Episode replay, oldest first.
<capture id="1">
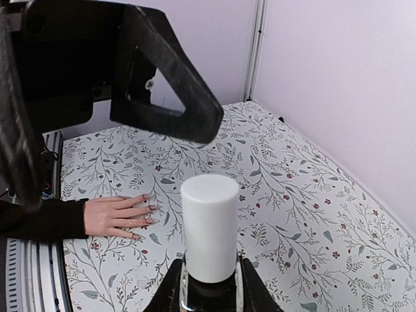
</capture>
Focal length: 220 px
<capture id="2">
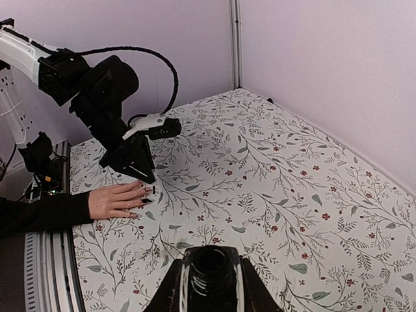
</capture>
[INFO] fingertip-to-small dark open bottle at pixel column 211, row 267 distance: 0.021 m
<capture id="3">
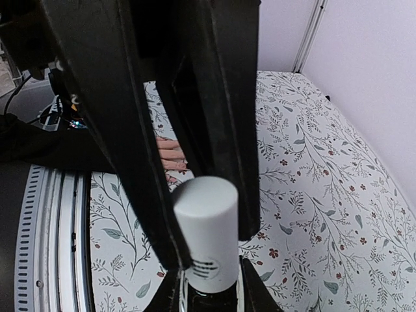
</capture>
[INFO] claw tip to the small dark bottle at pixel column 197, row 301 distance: 0.036 m
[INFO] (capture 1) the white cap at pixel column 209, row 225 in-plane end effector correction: 0.001 m left, 0.049 m up
